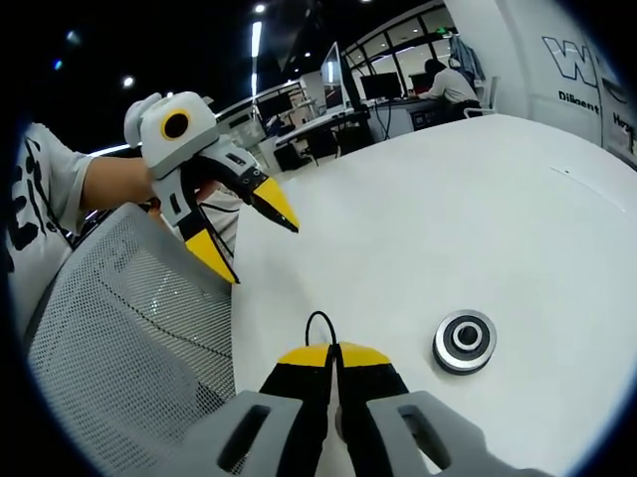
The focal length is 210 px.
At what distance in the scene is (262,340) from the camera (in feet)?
0.566

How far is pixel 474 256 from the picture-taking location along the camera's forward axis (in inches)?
6.34

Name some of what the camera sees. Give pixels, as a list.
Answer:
- ring (318, 322)

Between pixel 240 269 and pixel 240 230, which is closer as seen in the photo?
pixel 240 269

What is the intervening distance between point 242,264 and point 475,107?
2.151 m

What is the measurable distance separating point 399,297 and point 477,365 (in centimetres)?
8.7

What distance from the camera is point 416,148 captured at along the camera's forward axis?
43.3 centimetres

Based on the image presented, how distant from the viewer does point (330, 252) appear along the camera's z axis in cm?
23.9

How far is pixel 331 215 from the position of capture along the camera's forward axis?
308mm

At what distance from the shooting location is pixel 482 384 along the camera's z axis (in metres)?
0.082

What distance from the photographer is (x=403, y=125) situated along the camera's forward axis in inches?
69.39

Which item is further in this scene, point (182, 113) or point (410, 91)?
point (410, 91)

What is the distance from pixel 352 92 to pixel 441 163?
0.438m

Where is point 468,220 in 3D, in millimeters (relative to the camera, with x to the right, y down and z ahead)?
(159, -27, 199)

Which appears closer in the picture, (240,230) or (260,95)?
(240,230)

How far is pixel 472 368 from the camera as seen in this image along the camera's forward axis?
0.084 m

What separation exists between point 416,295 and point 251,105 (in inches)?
199.61

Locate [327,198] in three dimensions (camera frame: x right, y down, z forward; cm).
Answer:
(0.0, -7.9, 35.8)
